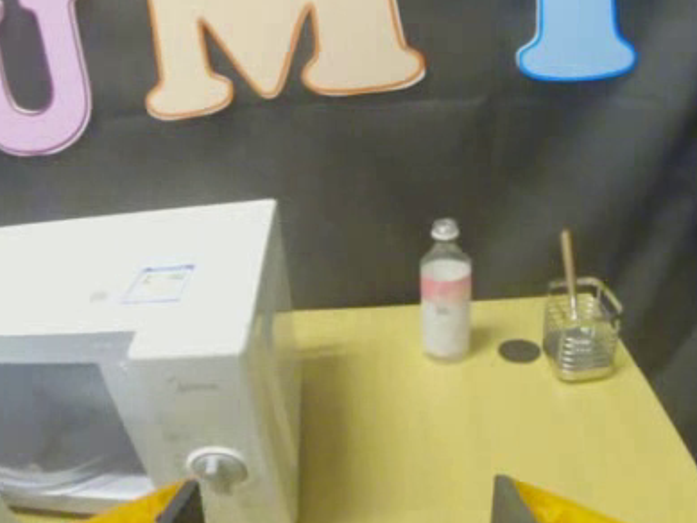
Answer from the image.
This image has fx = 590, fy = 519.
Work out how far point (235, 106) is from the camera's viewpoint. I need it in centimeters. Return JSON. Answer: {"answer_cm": 69.7}
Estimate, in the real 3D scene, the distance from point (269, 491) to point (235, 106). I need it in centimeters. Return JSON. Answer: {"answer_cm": 52.0}
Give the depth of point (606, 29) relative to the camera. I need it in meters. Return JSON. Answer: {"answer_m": 0.609}
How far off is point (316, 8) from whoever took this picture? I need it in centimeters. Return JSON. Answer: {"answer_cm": 62.8}
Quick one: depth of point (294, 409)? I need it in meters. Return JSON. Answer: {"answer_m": 0.552}
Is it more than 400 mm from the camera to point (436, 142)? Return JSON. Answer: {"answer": true}
